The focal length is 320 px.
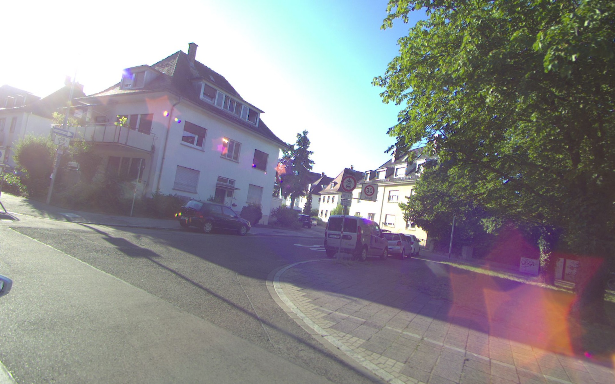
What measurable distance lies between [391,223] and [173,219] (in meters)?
30.1

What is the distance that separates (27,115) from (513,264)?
49038 mm

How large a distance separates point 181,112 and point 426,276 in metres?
16.6

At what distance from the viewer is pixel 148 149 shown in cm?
1833

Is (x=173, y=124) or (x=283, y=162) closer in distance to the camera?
(x=173, y=124)

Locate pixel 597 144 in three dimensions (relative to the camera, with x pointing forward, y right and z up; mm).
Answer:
(7985, 7292, 1361)

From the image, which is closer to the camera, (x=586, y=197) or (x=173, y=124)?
(x=586, y=197)

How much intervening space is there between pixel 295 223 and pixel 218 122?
11412 mm

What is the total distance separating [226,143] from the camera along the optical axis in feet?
75.4

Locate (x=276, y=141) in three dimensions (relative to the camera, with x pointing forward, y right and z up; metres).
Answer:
(26.29, -2.72, 4.73)

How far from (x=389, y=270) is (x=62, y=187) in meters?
16.8

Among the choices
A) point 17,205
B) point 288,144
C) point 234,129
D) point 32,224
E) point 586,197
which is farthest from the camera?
point 288,144

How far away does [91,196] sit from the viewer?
49.4 feet

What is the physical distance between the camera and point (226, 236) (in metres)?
14.9

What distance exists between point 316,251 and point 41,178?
58.0 feet

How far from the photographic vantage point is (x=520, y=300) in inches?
369

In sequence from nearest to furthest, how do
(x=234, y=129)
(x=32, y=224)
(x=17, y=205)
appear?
(x=32, y=224), (x=17, y=205), (x=234, y=129)

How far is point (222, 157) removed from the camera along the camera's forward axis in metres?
22.7

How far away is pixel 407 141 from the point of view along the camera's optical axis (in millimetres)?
9305

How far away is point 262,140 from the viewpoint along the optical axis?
2598 centimetres

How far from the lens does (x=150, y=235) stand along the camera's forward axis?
1066 cm

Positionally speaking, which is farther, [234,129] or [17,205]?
[234,129]

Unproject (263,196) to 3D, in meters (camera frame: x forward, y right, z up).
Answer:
(26.78, -3.86, 0.36)
